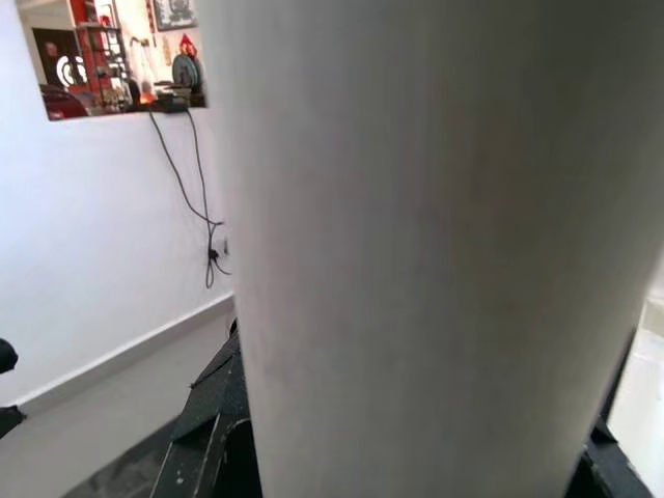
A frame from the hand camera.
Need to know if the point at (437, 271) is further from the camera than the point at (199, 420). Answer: No
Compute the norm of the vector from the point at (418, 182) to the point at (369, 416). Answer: 29 millimeters
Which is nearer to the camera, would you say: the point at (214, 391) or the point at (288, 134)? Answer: The point at (288, 134)
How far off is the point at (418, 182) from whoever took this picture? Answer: 40 millimeters
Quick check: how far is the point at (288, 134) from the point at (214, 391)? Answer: 50 millimeters
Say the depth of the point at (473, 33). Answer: 36 millimeters
